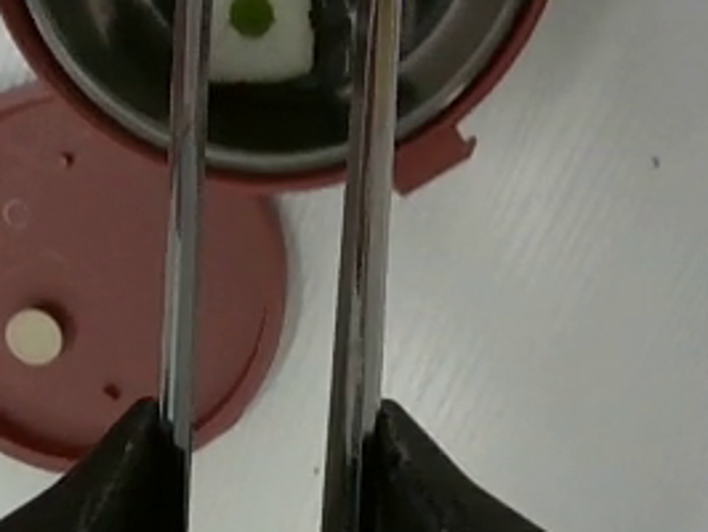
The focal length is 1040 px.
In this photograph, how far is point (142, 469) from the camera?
0.116 meters

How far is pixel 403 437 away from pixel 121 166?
0.825ft

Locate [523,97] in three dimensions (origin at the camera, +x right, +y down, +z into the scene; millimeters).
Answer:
(55, -55, 347)

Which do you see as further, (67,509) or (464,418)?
(464,418)

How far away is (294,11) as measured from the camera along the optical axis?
0.318m

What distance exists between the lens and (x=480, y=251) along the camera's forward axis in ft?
1.184

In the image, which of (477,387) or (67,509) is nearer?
(67,509)

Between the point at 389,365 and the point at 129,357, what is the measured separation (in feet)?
0.309

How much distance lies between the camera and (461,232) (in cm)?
36.0

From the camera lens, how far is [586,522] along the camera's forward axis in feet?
1.264

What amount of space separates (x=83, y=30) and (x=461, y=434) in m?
0.196

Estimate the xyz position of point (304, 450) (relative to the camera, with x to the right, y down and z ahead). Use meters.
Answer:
(-0.019, 0.068, 0.384)

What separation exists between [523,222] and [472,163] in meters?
0.027

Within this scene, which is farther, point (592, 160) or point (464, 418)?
point (464, 418)

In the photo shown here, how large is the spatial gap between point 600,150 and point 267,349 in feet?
0.430

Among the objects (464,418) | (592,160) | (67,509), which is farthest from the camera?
(464,418)

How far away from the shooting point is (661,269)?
36.0 cm

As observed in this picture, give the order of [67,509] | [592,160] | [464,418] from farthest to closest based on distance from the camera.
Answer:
[464,418], [592,160], [67,509]

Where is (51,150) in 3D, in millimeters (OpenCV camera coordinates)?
(-105, -40, 356)

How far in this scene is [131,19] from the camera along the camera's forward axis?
318 mm

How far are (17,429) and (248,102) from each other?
0.509ft

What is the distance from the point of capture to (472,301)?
1.200 ft

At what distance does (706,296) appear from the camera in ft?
1.186
